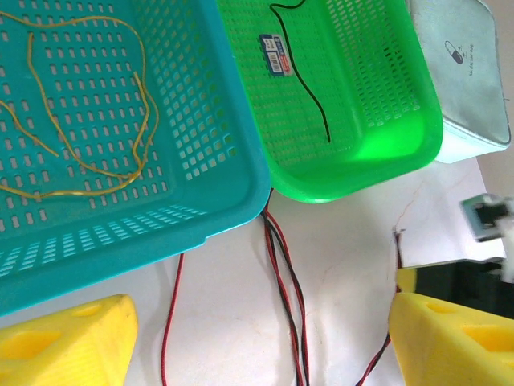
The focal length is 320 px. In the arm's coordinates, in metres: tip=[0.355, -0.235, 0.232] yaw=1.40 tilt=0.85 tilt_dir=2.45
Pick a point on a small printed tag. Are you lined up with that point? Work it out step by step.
Small printed tag: at (275, 50)
Going straight down, the gripper lands at: (142, 289)
Gap right in the image ≈ 0.130 m
Gap up in the image ≈ 0.280 m
Image right, in the arm's axes = (cos(yaw), sin(yaw)) = (cos(1.40), sin(1.40)) = (0.170, 0.985)
Image up, in the arm's axes = (-sin(yaw), cos(yaw)) = (-0.985, 0.170)
Move = gap right × image right + gap up × image up = 0.130 × (0.170, 0.985) + 0.280 × (-0.985, 0.170) = (-0.254, 0.176) m
Goal = tip + move = (0.355, -0.235) + (-0.254, 0.176) = (0.101, -0.059) m
Distance to move = √((-0.254)² + 0.176²) = 0.309 m
Lined up (within 0.02 m)? 0.309 ≥ 0.02, so no
